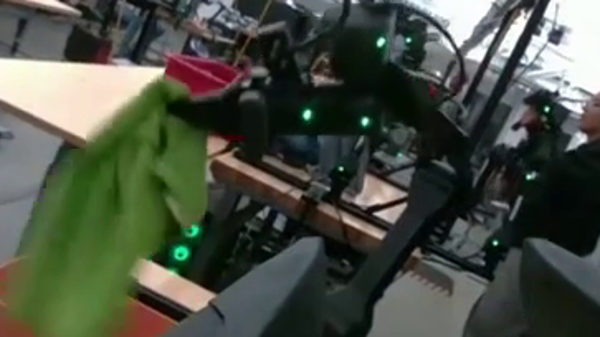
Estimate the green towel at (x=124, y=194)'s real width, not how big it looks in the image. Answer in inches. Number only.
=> 4.6
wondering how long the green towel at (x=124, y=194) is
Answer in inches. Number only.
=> 9.6
